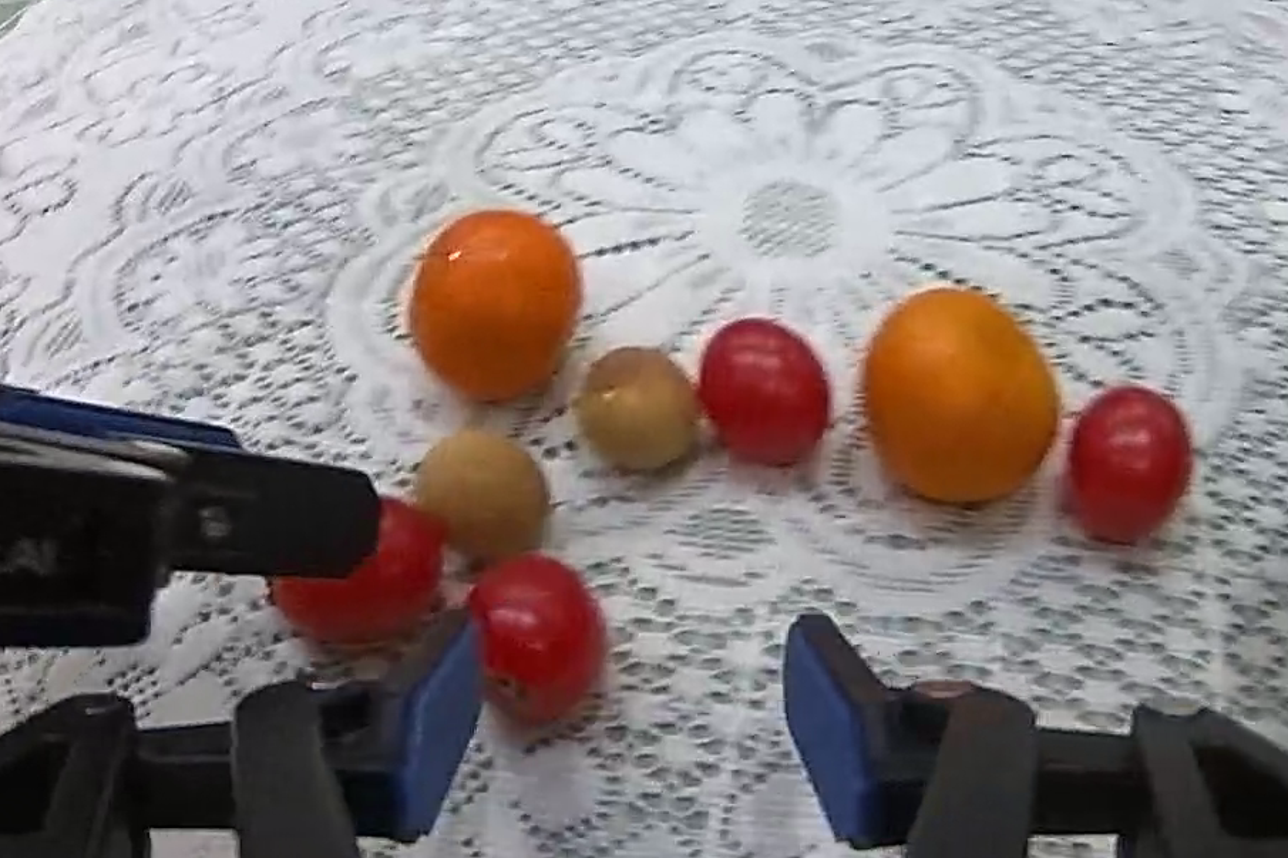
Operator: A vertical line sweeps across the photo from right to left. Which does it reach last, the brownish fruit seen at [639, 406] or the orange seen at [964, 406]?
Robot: the brownish fruit
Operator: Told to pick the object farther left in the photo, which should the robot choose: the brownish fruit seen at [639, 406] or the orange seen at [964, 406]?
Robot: the brownish fruit
